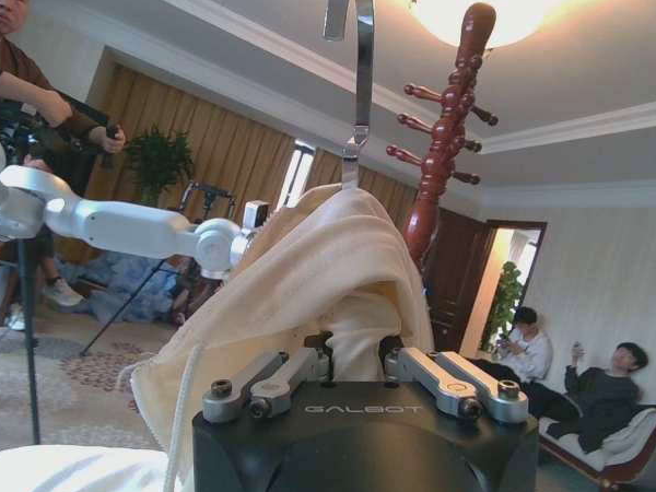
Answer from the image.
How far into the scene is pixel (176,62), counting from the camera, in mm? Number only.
4087
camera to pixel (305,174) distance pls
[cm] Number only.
528.6
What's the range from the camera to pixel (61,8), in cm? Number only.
374.9
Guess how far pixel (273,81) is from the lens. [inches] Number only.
161.6
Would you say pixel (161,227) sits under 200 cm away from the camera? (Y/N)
Y.
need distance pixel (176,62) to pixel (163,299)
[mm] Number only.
2263
